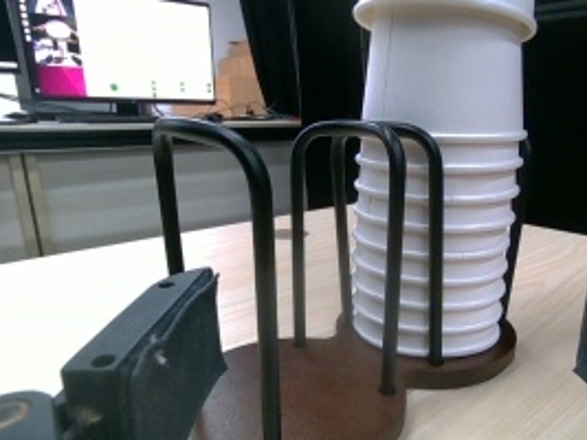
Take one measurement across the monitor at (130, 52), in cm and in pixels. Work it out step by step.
Actual span ≈ 59.7 cm
Edges: (25, 52), (212, 52)
Span in pixels = 212 − 25 = 187 px
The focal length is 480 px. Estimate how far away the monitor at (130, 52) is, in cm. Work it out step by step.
Distance from the camera = focal length × actual span / span in pixels = 480 × 59.7 / 187 = 153.2 cm
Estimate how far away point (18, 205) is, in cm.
131.0
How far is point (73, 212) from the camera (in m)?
1.419
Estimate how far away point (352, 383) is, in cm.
22.7
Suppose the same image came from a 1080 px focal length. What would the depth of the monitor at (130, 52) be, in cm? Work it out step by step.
Distance from the camera = focal length × actual span / span in pixels = 1080 × 59.7 / 187 = 344.8 cm
